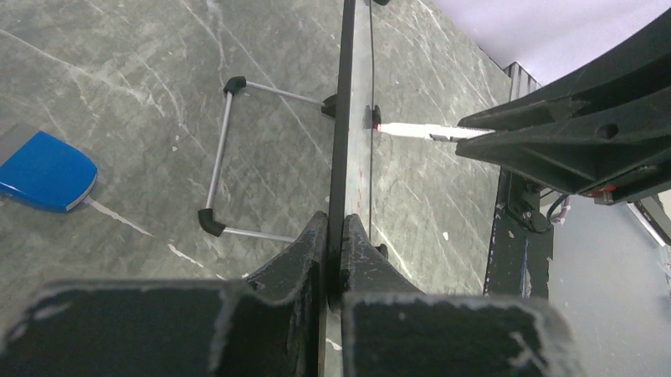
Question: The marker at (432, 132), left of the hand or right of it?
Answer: Right.

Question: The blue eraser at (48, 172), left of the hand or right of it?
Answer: Left.

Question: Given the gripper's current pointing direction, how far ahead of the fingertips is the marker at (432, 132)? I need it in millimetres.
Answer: Roughly 82 mm.

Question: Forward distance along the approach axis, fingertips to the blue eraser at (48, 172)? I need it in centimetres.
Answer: Roughly 6.3 cm.

